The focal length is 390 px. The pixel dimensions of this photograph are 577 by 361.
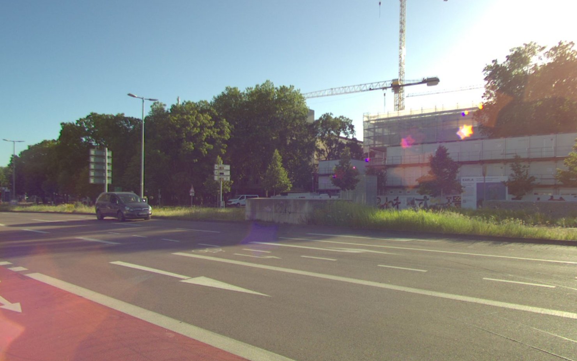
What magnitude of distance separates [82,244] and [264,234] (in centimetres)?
594

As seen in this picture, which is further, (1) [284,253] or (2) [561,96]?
(2) [561,96]

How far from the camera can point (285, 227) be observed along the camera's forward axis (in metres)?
16.7

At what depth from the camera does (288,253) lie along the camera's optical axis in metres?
9.66

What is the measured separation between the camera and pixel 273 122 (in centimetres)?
7888

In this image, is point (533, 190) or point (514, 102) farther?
point (514, 102)

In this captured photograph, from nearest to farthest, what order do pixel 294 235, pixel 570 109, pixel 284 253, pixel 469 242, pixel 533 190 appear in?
pixel 284 253 → pixel 469 242 → pixel 294 235 → pixel 533 190 → pixel 570 109

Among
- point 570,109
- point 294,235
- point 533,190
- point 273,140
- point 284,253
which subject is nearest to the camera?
point 284,253

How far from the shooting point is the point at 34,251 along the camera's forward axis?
10.9m

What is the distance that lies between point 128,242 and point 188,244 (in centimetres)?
221

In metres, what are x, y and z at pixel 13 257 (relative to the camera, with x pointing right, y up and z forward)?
(-6.93, -1.89, 9.86)

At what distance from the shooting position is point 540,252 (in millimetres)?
8896

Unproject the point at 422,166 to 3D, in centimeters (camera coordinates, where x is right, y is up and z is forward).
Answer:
(1758, 176, 5093)

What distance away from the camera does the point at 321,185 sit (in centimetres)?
7389

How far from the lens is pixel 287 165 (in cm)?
7726

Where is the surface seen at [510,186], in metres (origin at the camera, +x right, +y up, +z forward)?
(23.60, -0.62, 41.07)

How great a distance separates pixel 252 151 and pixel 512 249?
222 feet

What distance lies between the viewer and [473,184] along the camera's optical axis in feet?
148

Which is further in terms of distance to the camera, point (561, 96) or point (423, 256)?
point (561, 96)

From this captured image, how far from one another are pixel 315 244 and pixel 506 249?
4.94 m

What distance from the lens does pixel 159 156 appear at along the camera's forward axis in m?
58.7

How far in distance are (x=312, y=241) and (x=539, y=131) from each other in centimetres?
4827

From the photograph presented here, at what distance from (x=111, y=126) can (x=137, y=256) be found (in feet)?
241
